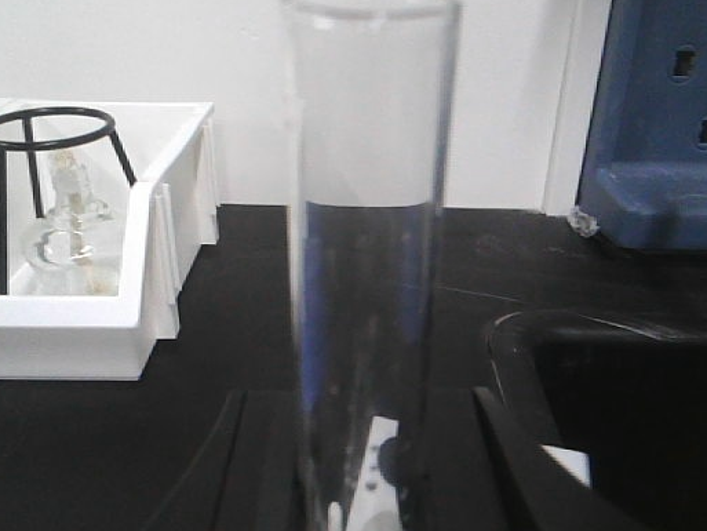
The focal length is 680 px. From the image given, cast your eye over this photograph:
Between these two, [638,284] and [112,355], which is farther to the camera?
[638,284]

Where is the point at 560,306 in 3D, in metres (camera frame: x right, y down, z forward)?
(0.146, 0.029, 0.482)

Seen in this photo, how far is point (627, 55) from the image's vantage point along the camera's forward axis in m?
0.543

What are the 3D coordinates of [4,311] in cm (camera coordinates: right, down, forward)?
(-18.3, 2.4, 36.4)

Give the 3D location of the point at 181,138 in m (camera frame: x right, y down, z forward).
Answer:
(-0.116, -0.086, 0.462)

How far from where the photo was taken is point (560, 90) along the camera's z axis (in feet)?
1.916

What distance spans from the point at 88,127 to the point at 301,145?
415 mm

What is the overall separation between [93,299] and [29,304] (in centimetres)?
3.3

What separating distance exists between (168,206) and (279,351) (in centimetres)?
11.3

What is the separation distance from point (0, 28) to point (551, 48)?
0.458m

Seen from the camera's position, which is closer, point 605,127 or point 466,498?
point 466,498

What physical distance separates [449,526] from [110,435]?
12.71 inches

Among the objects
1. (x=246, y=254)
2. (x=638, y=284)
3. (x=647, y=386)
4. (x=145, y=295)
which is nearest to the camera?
(x=145, y=295)

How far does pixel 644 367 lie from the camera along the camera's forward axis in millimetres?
457

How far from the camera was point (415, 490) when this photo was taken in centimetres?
9.3

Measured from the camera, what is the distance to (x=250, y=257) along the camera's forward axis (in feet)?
1.789

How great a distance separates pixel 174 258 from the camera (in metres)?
0.431

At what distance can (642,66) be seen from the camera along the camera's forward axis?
1.793 ft

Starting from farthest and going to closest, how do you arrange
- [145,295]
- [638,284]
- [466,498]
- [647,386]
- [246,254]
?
[246,254], [638,284], [647,386], [145,295], [466,498]

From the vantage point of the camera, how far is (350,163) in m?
0.088

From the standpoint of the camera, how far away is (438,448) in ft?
0.316

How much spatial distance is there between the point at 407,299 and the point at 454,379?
0.327m

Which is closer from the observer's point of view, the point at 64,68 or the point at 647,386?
the point at 647,386
